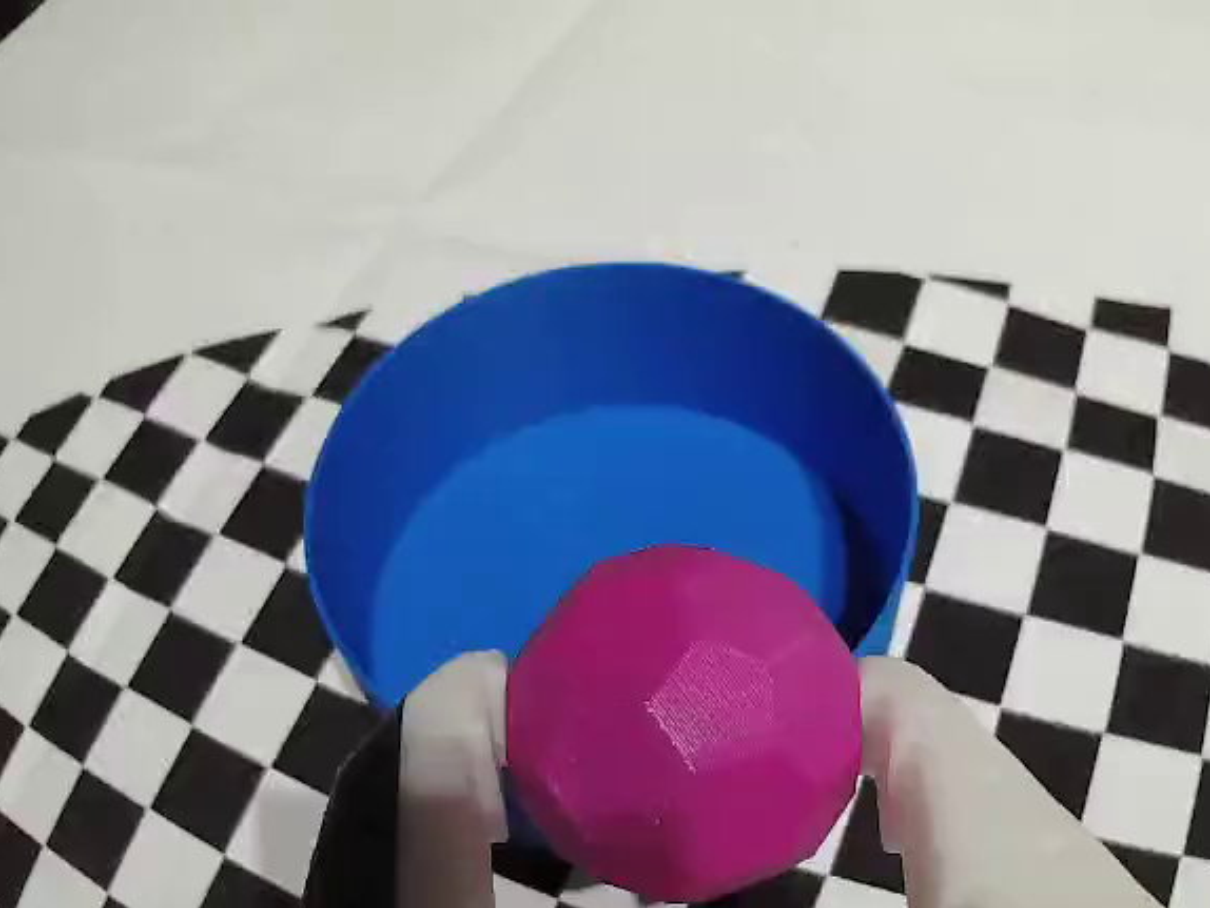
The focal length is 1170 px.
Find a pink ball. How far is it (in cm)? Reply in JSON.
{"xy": [686, 694], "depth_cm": 11.1}
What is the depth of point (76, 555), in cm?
22.0
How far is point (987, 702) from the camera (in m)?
0.202
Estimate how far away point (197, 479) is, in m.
0.233
